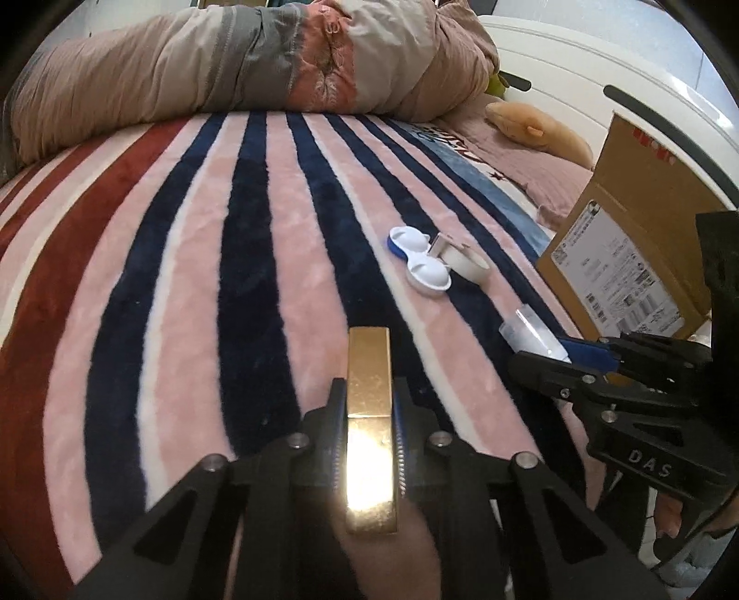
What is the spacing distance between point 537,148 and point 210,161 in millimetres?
555

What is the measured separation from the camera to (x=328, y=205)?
21.2 centimetres

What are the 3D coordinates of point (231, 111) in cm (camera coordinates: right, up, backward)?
(-24.8, 36.2, -37.1)

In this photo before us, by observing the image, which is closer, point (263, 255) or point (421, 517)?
point (421, 517)

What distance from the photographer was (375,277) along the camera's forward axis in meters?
0.17

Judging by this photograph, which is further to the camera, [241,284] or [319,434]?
[241,284]

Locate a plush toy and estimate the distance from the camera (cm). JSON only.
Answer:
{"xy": [541, 129], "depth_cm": 37.6}

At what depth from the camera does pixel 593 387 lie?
9.2cm

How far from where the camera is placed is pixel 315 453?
76 mm

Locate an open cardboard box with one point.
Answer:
[633, 240]

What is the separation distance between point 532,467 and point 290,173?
0.28 meters

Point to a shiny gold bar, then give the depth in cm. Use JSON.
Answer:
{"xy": [370, 369], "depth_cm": 11.4}

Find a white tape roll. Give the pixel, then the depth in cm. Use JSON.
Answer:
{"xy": [467, 263], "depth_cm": 17.6}

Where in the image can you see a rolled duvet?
[231, 69]

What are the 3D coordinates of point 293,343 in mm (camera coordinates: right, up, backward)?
(-35, -14, -128)

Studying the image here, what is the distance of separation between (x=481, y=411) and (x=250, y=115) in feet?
1.74

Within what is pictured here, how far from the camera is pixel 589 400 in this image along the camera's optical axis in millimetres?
91

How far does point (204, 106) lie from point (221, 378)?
1.651 ft

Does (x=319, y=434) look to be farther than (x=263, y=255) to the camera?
No

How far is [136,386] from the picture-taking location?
0.09 m

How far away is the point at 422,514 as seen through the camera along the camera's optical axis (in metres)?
0.09

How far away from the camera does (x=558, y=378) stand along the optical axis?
0.375 ft
